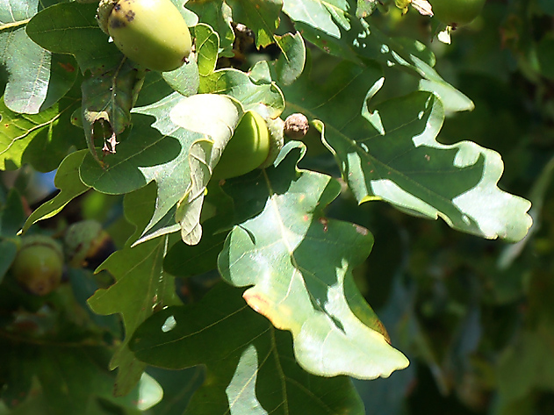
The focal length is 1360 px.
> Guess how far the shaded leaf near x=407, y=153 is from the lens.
30.9 centimeters
